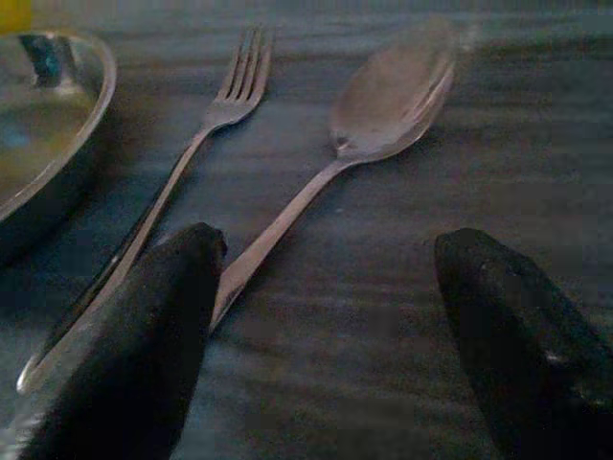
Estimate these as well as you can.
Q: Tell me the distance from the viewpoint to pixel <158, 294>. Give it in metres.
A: About 0.067 m from the camera.
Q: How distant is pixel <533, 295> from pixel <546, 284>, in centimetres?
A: ~0.4 cm
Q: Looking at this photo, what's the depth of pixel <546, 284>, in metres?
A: The depth is 0.069 m.
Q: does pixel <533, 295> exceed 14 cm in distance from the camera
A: no
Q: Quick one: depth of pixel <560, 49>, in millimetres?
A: The camera is 155 mm from pixel <560, 49>.
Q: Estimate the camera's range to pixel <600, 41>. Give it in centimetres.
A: Pixel <600, 41> sits about 15.4 cm away.
